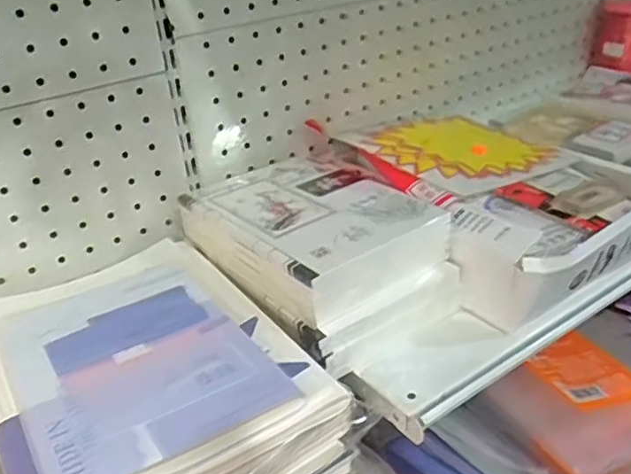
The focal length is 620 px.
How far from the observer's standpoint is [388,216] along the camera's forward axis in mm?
487

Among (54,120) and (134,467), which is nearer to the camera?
(134,467)

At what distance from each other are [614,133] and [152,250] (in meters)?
0.491

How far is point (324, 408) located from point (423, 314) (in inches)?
5.28

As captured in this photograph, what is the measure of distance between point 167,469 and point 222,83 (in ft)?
1.162

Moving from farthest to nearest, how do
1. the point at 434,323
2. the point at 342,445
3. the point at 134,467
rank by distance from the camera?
the point at 434,323
the point at 342,445
the point at 134,467

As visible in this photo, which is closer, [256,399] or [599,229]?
[256,399]

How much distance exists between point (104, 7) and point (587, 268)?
425 millimetres

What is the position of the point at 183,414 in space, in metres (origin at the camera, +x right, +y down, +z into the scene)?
(-0.075, 0.101, 0.355)

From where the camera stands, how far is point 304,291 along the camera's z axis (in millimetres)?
423

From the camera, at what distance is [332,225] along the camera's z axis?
475 mm

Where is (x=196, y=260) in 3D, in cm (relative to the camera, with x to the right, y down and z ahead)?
(-10.3, 2.0, 53.6)

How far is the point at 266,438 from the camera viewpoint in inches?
14.12

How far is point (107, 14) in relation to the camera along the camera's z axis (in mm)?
489

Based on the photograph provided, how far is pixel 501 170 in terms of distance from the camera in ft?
1.889

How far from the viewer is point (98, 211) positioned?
53.9 centimetres

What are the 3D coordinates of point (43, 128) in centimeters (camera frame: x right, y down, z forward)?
(-21.2, -8.4, 48.6)

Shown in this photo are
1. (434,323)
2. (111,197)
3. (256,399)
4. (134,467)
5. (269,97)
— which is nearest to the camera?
(134,467)

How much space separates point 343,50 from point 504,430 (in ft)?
1.351

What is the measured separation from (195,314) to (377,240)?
143mm

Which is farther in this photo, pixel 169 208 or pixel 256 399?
pixel 169 208

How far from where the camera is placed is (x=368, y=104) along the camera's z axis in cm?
67.6

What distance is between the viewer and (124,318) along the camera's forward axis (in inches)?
17.29
